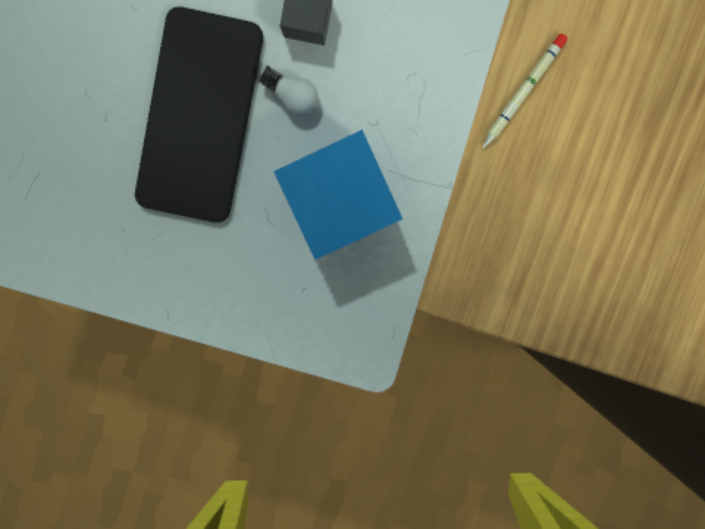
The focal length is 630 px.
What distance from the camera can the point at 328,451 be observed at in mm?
1438

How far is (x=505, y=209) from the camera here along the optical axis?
0.45 m

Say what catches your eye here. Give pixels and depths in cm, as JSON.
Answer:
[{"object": "phone", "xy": [199, 113], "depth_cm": 43.6}, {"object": "pen", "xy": [526, 88], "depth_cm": 43.6}, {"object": "bulb", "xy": [290, 90], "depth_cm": 42.0}, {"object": "block", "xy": [338, 194], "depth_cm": 38.9}]

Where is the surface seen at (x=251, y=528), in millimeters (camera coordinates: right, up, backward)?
(-234, -614, -1455)

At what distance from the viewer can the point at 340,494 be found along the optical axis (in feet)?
4.75

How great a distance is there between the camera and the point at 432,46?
0.44 m

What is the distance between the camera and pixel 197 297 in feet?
1.50

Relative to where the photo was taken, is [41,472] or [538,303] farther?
[41,472]

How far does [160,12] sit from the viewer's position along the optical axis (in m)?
0.44

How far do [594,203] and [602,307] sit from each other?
7.6 centimetres

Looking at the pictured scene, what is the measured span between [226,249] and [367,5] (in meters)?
0.20

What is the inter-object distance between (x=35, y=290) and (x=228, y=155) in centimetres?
17.4

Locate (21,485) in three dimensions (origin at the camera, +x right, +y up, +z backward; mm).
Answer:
(-769, -513, -1444)

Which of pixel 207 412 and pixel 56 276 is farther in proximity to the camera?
pixel 207 412

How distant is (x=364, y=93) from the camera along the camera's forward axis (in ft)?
1.45

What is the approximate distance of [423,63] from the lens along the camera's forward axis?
1.447 ft

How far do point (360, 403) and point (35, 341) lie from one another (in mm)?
751
